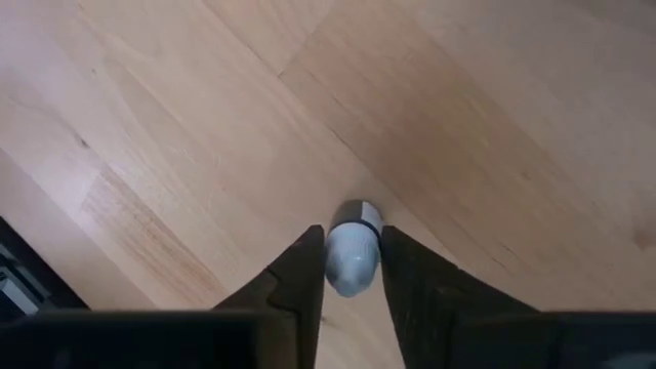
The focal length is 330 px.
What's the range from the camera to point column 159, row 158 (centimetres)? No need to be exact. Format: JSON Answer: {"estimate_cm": 15}
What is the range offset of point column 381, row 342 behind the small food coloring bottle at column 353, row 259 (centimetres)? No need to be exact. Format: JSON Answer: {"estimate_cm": 5}
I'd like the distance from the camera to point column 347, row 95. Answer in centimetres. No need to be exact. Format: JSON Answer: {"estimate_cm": 12}
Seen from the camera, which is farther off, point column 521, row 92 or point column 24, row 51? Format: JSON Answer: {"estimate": "point column 24, row 51"}
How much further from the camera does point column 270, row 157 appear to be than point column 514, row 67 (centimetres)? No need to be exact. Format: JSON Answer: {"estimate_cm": 3}
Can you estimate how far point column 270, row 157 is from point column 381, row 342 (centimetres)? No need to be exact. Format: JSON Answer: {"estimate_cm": 9}
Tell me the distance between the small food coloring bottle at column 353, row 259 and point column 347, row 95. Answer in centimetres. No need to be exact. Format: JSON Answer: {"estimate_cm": 6}
